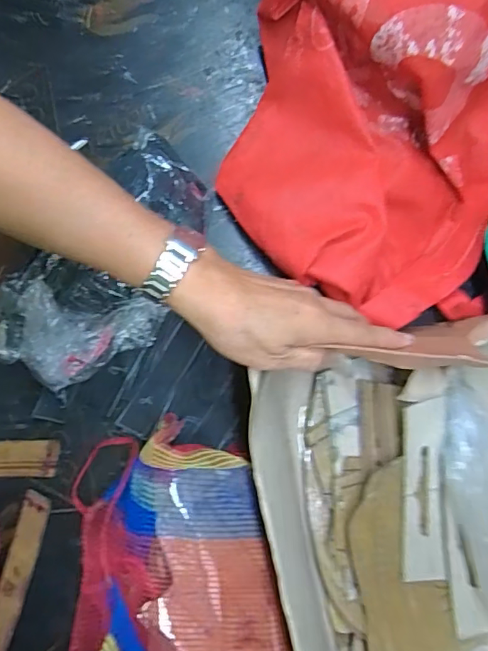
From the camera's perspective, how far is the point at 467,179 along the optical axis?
1.358ft

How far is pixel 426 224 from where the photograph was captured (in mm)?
427

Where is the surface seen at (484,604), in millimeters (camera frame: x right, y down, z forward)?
(185, 210, 412)

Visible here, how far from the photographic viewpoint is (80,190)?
0.974 ft

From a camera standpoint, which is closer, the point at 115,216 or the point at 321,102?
the point at 115,216

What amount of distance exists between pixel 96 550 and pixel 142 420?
9.9 centimetres

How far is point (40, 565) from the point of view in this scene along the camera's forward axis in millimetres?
438

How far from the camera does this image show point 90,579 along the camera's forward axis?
0.384 m

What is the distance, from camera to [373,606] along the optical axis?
0.387 meters

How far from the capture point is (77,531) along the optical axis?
43.8cm

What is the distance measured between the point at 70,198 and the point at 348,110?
0.808ft

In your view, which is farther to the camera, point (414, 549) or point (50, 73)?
point (50, 73)

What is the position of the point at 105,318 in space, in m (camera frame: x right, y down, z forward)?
(-0.119, -0.008, 0.420)

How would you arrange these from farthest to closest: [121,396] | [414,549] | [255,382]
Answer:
[121,396]
[414,549]
[255,382]

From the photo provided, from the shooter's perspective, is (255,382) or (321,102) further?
(321,102)

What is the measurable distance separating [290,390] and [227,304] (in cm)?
13.2

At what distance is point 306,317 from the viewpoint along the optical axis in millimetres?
328

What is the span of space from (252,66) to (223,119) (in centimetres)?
6.4

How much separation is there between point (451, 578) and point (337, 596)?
86 millimetres

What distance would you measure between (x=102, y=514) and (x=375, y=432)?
219 mm

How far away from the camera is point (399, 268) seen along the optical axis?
427 millimetres

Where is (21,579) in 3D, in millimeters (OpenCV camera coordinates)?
(-185, 206, 432)

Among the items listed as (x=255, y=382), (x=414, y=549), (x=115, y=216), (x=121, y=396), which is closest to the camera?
(x=115, y=216)
